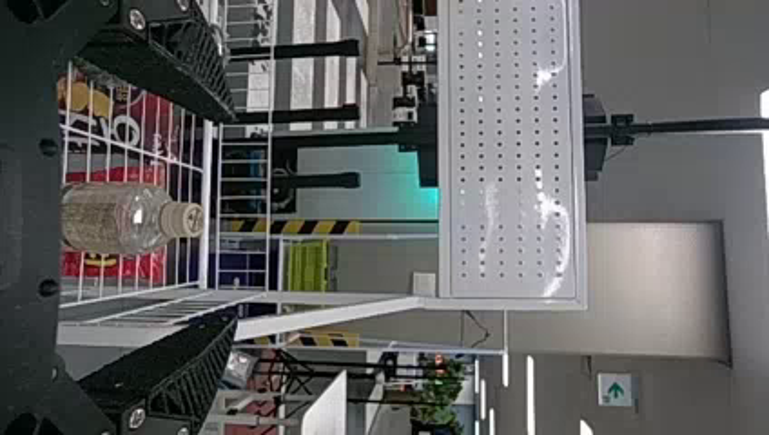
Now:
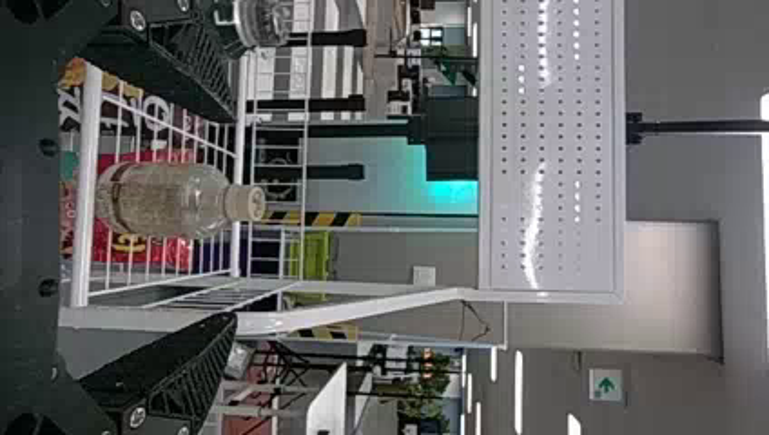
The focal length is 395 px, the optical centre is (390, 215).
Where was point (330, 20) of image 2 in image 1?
[332, 29]
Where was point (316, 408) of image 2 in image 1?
[313, 416]
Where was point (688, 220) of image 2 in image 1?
[689, 220]
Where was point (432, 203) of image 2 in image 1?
[426, 210]
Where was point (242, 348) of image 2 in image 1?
[244, 357]
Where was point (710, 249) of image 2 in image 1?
[715, 249]
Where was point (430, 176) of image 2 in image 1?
[424, 183]
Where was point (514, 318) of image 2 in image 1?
[512, 323]
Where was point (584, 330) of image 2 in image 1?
[588, 335]
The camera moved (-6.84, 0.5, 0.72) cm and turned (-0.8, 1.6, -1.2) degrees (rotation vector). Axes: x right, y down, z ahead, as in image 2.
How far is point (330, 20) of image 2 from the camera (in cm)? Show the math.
Match in image 1: (332, 29)
Lens distortion: small
Corrected for the turn = (332, 29) rotated by (0.8, -1.6, 1.2) degrees = (324, 20)
Disparity in x = 324 − 330 = -6 px, too small to triangulate
Estimated depth ≈ 439.9 cm
